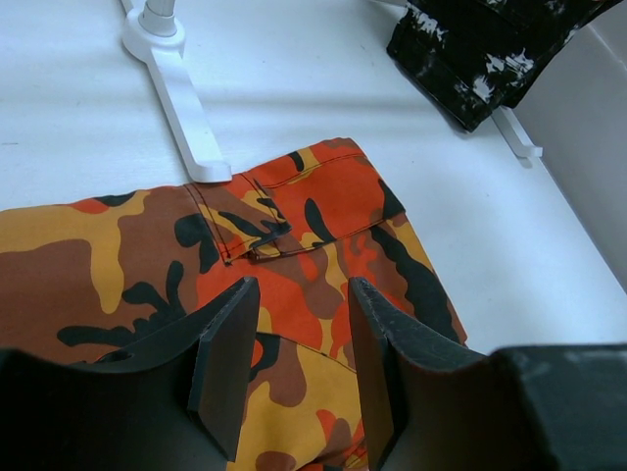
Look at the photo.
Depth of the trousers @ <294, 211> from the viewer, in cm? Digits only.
35.6
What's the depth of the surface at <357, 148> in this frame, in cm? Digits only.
39.4
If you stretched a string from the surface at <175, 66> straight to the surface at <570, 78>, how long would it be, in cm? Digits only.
62.2
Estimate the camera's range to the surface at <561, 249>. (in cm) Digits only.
54.3
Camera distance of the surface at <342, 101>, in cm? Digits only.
48.8
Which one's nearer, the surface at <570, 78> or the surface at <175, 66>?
surface at <175, 66>
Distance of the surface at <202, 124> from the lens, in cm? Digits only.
35.4
